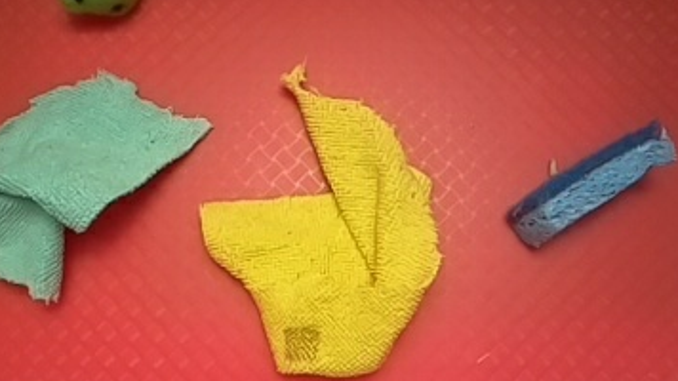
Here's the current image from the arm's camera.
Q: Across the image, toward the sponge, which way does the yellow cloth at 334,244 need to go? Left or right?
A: right
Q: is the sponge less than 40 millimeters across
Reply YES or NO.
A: YES
